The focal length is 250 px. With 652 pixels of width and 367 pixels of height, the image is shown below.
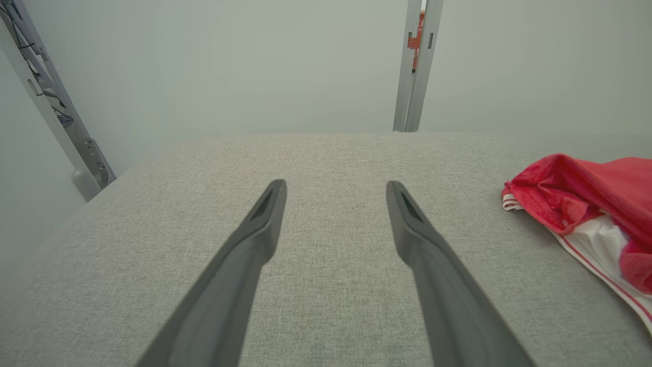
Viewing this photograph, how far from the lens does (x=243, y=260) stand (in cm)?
6.9

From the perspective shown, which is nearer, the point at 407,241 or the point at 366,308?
the point at 407,241

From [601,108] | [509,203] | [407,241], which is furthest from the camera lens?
[601,108]

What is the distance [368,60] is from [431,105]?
222mm

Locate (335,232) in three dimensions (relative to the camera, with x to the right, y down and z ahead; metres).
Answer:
(0.008, 0.056, 0.236)

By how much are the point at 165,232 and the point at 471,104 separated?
77.2 centimetres

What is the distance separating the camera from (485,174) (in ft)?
1.011

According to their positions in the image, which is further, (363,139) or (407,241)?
(363,139)

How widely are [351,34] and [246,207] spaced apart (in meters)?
0.531

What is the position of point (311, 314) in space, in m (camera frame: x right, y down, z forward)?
(-0.011, 0.102, 0.178)

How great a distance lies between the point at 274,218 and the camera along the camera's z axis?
0.279ft

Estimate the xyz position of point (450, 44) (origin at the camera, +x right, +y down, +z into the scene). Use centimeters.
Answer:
(30.9, -32.6, 61.5)

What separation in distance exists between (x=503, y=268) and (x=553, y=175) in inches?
4.12

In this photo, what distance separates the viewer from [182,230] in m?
0.250

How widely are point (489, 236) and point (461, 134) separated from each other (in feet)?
0.826

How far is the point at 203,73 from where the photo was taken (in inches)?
26.33

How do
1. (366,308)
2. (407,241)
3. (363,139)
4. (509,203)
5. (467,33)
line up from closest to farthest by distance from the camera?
(407,241), (366,308), (509,203), (363,139), (467,33)

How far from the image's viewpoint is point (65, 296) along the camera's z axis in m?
0.194

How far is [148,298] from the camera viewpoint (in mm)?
190

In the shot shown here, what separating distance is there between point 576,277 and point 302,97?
651 millimetres

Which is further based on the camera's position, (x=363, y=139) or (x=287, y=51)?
(x=287, y=51)

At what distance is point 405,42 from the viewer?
61.6 cm

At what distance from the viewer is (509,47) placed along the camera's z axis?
61.2cm
